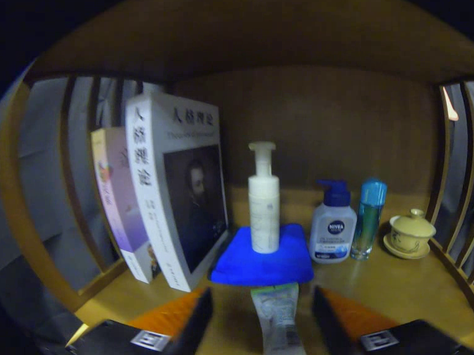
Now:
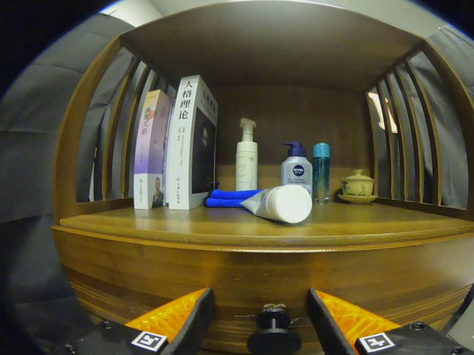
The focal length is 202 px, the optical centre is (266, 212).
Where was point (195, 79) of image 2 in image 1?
[146, 104]
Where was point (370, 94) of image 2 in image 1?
[444, 91]
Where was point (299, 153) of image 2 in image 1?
[341, 199]
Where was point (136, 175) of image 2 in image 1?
[122, 251]
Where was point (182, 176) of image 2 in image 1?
[172, 262]
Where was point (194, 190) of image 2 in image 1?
[195, 260]
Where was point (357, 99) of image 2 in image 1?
[426, 92]
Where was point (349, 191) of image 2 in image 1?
[398, 244]
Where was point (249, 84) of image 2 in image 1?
[263, 64]
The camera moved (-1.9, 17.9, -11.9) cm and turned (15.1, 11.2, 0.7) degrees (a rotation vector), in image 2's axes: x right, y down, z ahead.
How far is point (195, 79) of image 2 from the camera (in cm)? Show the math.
Same point in image 1: (146, 104)
Lens distortion: too large to triangulate
Depth ≈ 25.6 cm
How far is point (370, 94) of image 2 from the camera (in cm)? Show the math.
Same point in image 1: (444, 91)
Lens distortion: too large to triangulate
Depth ≈ 41.0 cm
